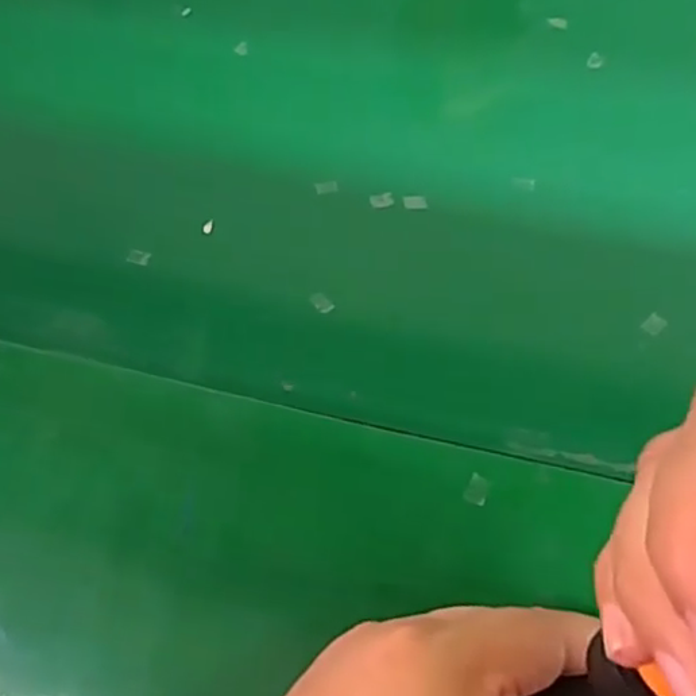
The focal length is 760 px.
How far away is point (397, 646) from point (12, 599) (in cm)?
17.0

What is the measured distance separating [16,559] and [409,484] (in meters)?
0.172

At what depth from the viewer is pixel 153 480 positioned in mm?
326

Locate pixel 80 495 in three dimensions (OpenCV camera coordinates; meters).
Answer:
(-0.119, 0.066, 0.321)

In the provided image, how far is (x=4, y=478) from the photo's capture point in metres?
0.322

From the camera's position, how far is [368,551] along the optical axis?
0.328m

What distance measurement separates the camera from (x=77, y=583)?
11.89 inches

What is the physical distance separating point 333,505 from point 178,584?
0.244 feet

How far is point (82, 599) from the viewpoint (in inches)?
11.78

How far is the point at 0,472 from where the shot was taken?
12.69 inches

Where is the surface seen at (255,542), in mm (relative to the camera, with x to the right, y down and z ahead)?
(-41, 83, 323)

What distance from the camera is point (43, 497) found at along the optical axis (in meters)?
0.320

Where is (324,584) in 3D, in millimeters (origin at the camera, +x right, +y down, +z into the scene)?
(-12, 99, 321)

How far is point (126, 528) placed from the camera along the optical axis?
316 mm

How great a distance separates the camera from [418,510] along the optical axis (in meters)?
0.335
